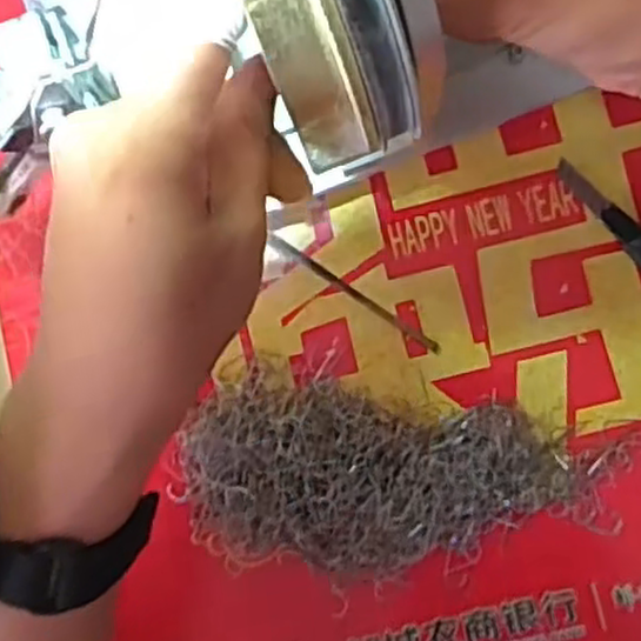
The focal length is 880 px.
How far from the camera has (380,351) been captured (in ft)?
1.393

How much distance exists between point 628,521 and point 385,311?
0.489 feet

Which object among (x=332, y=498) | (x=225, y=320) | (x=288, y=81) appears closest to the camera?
(x=288, y=81)

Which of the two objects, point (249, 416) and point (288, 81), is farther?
point (249, 416)

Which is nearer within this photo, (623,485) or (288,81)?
(288,81)

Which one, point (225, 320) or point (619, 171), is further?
point (619, 171)

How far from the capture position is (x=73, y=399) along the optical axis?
11.08 inches

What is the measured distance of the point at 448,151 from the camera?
431 mm

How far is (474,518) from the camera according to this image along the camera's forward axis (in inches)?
16.01

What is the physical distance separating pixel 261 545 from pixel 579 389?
16.7 cm

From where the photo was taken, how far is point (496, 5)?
0.273m

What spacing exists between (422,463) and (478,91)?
181mm

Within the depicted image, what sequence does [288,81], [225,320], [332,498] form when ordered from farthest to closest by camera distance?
[332,498] > [225,320] > [288,81]

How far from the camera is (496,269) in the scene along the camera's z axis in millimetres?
420

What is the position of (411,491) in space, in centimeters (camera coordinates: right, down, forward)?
(4.1, 7.7, 39.9)

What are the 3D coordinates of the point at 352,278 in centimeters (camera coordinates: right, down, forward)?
(1.5, -2.1, 42.5)

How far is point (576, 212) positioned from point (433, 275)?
0.075 metres

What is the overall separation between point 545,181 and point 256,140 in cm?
18.4

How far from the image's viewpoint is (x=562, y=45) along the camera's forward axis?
278 millimetres

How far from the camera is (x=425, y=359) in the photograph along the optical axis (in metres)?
0.422

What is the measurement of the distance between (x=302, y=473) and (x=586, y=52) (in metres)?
0.224

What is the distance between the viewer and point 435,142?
43.2cm

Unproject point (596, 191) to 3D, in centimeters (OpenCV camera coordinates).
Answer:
(13.2, -6.2, 41.5)
